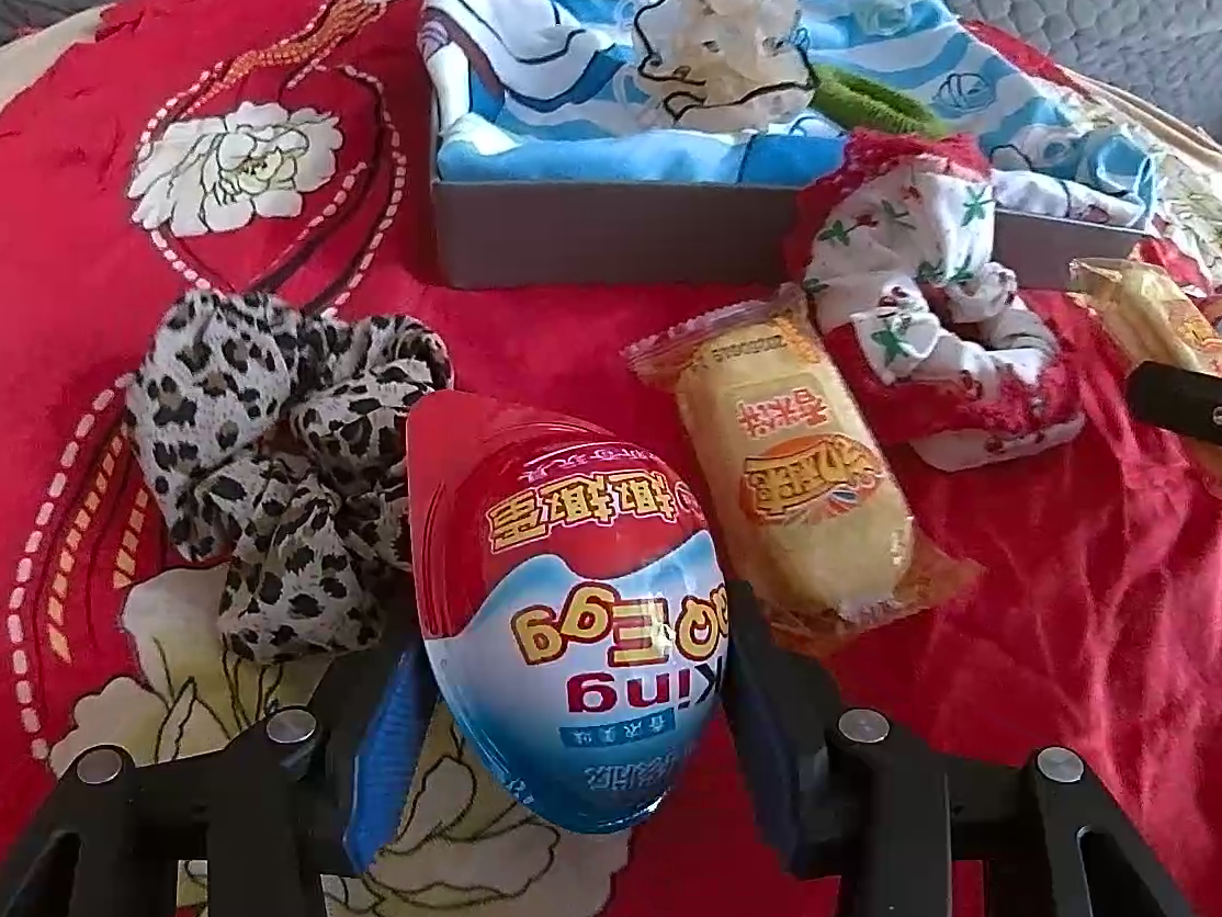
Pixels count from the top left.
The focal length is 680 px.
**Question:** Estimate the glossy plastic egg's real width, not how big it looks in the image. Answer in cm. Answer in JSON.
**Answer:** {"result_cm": 4.5}

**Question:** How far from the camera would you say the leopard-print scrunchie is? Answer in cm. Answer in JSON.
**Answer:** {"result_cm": 13.2}

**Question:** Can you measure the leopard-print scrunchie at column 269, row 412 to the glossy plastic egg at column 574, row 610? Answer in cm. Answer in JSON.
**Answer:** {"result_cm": 8.3}

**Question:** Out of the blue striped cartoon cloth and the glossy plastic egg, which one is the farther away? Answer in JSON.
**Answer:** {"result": "blue striped cartoon cloth"}

